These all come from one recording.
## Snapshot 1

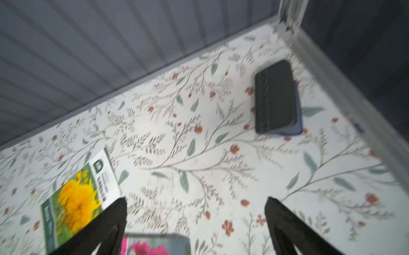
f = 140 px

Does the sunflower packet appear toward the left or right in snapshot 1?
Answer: Left
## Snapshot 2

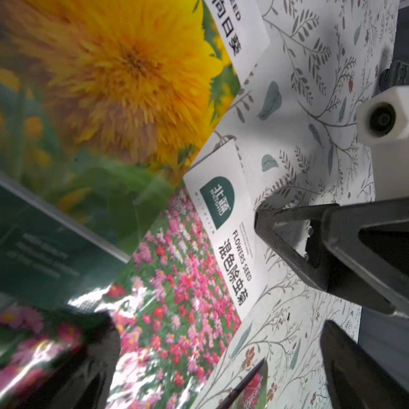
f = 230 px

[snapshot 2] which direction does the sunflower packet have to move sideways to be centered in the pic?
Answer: Right
